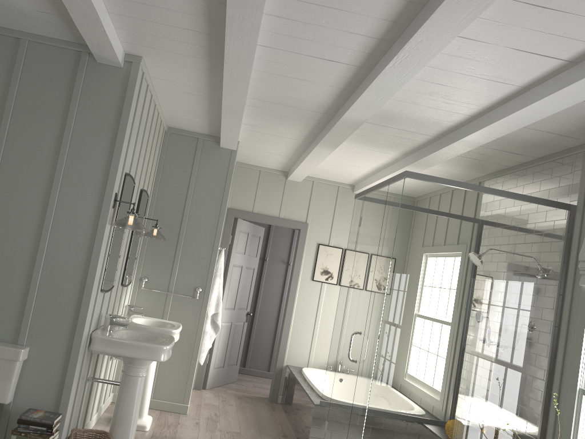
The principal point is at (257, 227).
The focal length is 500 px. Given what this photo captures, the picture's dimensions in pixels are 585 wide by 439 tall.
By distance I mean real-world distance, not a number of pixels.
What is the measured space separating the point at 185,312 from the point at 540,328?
3.10 metres

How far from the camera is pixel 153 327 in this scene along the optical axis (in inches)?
166

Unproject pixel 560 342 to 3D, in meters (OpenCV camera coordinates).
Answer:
(2.00, 0.76, 3.33)

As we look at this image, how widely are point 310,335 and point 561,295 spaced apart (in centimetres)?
319

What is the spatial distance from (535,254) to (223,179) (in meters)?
2.91

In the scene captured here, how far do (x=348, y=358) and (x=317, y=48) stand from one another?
2154mm

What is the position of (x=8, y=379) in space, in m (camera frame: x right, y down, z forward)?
(-1.52, 0.93, 3.08)

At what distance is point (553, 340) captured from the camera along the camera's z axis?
133 inches

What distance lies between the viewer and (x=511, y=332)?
3.39 meters

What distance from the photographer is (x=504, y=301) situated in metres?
3.40

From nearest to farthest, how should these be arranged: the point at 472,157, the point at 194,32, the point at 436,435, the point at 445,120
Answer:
the point at 194,32
the point at 436,435
the point at 445,120
the point at 472,157

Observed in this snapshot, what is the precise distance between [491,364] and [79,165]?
3.02 m

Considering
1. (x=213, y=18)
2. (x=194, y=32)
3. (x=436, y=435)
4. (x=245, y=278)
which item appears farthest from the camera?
(x=245, y=278)

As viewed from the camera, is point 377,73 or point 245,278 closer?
point 377,73

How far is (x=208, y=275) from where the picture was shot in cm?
508

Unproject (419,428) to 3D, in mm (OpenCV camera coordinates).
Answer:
(1054, 1309, 3291)

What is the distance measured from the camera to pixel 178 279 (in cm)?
506

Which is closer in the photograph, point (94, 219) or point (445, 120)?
point (94, 219)

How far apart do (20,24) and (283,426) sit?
4244 millimetres

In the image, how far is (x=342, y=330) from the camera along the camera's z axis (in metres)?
4.20

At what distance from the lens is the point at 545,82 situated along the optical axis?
2.67 m

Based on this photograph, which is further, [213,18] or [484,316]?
[484,316]

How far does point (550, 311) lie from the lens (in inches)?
135
